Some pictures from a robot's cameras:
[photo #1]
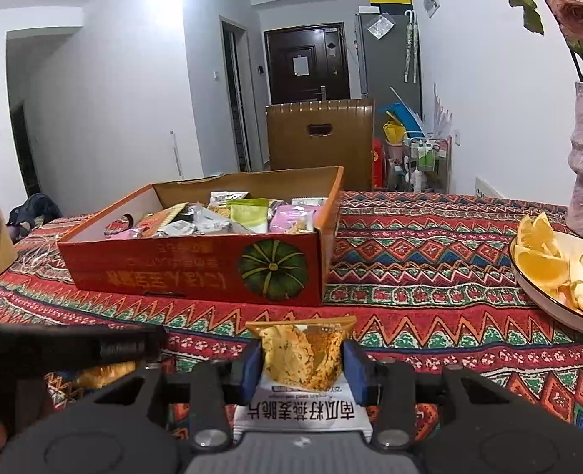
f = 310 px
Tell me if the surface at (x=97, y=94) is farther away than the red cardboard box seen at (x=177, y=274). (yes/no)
yes
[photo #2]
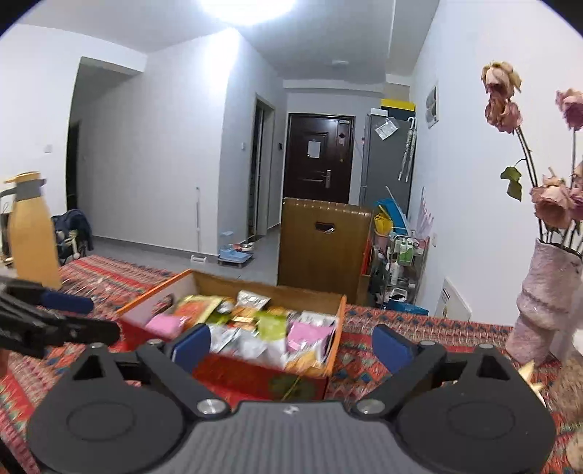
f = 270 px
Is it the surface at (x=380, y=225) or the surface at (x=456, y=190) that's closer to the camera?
surface at (x=456, y=190)
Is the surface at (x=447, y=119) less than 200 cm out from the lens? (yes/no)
yes
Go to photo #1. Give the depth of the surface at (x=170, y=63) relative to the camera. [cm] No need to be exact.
234
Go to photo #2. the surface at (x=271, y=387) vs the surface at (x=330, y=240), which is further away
surface at (x=330, y=240)
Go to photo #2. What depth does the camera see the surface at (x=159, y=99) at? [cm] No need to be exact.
252
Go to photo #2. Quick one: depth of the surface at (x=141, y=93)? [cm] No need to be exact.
255
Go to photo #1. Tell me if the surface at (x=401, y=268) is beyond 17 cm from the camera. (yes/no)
yes
